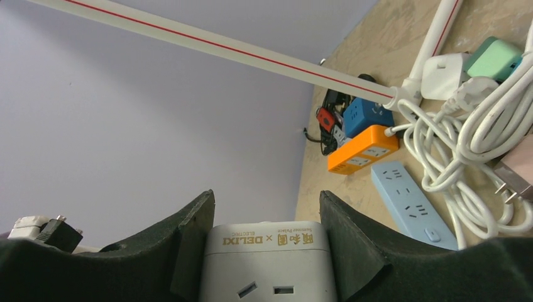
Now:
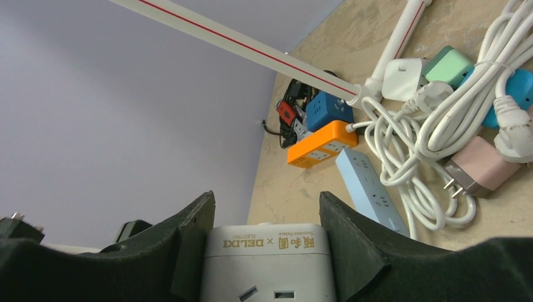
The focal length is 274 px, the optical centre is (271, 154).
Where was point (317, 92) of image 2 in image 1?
[354, 97]
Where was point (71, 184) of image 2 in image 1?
[133, 197]
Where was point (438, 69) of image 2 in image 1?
[481, 63]
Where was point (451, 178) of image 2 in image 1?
[503, 182]
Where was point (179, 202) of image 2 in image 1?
[227, 212]
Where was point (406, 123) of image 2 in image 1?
[448, 124]
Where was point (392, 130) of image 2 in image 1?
[432, 132]
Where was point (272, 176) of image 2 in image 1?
[315, 184]
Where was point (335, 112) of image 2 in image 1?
[373, 116]
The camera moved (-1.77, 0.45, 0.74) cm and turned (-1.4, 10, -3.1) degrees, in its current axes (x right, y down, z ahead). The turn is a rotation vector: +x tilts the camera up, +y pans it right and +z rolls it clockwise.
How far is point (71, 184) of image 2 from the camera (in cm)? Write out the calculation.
Same point in image 1: (133, 197)
Lens distortion: small
Corrected for the turn = (133, 197) rotated by (1.4, -10, 3.1) degrees = (65, 185)
Shift in x = 65 − 71 = -6 px, too small to triangulate
Estimated depth ≈ 64.3 cm
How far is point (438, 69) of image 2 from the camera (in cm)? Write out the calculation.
Same point in image 1: (481, 63)
Lens distortion: small
Corrected for the turn = (481, 63) rotated by (1.4, -10, 3.1) degrees = (419, 75)
Shift in x = 419 − 438 = -19 px
Pixels from centre = 419 − 271 = 148 px
Depth = (focal length × move right − pixels from centre × move ahead) ÷ shift = (274 × (-1.77) − 148 × 0.74) ÷ (-19) = (-484.98 − 109.52) ÷ (-19) = -594.5 ÷ (-19) = 31.3 cm
